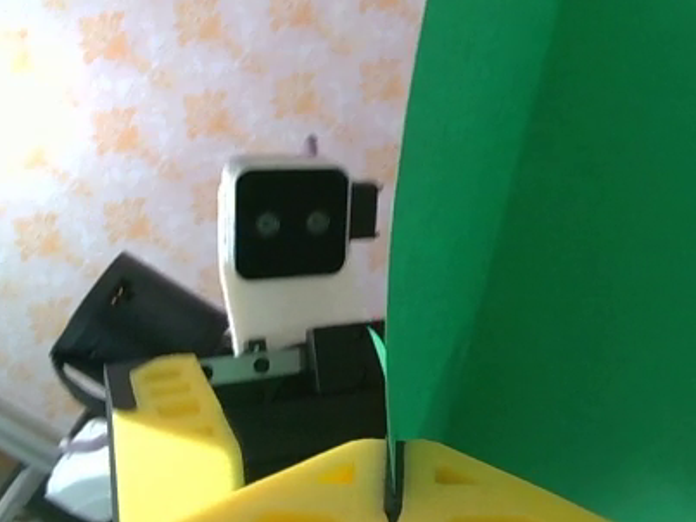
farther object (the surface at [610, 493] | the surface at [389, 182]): surface at [389, 182]
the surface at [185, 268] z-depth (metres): 0.793
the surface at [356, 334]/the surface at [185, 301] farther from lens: surface at [185, 301]
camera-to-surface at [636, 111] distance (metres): 0.141
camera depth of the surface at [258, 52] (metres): 0.703
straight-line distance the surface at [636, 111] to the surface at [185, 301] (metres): 0.223
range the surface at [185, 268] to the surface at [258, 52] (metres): 0.260
